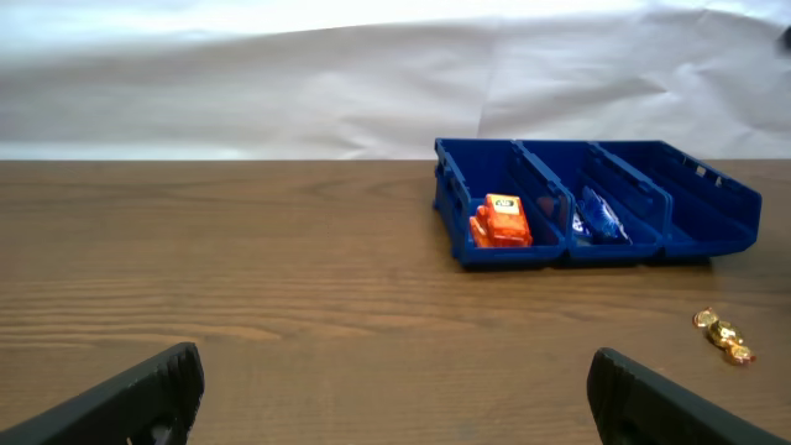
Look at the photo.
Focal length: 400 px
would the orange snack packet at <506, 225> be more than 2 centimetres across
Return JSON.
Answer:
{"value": true}
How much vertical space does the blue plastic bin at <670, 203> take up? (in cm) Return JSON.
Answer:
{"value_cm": 8.5}
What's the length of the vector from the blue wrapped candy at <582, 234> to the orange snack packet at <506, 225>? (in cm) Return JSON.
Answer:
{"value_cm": 9.3}
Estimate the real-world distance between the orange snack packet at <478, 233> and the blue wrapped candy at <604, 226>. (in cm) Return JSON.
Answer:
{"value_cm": 12.8}
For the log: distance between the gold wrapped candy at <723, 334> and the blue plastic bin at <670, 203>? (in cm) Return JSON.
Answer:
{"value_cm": 12.1}
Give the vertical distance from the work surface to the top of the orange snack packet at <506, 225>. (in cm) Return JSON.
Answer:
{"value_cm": 5.6}
